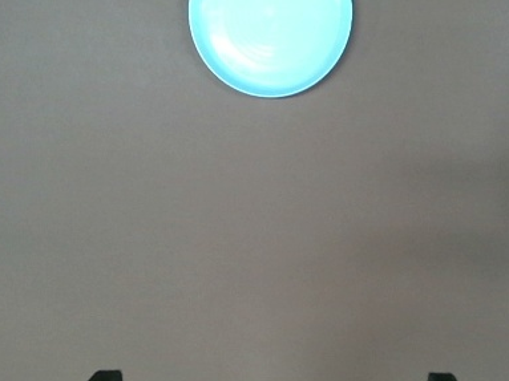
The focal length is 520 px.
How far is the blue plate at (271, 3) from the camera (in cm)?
59.1
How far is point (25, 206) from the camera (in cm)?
65.5
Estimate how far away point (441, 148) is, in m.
0.622
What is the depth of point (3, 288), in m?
0.680
